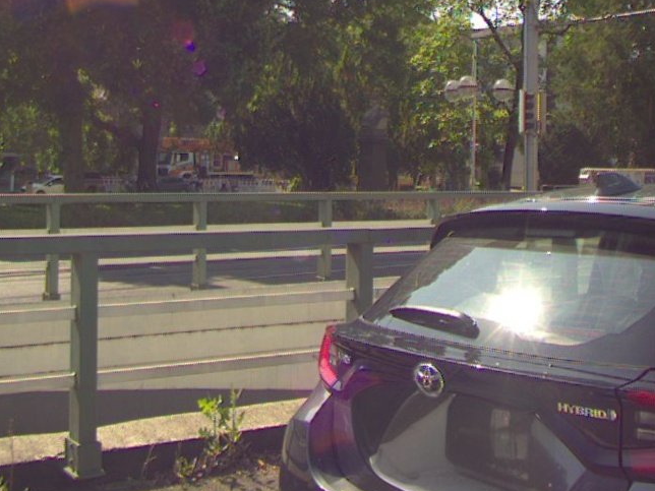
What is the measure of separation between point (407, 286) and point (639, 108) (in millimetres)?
37920

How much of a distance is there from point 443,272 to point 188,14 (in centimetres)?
2156

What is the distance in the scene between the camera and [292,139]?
5151cm

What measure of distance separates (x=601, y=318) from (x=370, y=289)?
0.60m

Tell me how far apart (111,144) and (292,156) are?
9263 mm

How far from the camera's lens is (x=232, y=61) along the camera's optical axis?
2395 centimetres

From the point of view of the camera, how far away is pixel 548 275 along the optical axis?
2.04m

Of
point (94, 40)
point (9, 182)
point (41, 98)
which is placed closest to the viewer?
point (94, 40)

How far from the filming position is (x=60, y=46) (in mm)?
22199

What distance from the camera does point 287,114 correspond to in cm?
5122

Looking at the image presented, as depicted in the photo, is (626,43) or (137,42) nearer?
(137,42)

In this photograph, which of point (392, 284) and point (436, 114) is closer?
point (392, 284)

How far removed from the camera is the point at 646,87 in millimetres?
38034

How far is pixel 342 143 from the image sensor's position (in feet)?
164

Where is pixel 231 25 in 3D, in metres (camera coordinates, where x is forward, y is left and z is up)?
(24.15, 2.37, 5.18)

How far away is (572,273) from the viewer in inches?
84.5

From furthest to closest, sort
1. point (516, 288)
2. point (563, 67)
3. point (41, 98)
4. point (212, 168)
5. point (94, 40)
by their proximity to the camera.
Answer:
1. point (212, 168)
2. point (563, 67)
3. point (41, 98)
4. point (94, 40)
5. point (516, 288)

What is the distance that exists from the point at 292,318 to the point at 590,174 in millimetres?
28864

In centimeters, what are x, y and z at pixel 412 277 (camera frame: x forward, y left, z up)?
(239, -19, -7)

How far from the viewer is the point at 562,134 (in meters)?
36.7

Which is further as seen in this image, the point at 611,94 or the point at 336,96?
the point at 336,96

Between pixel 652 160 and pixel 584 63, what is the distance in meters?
4.69

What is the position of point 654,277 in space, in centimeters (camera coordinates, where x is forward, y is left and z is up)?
(224, -70, -6)
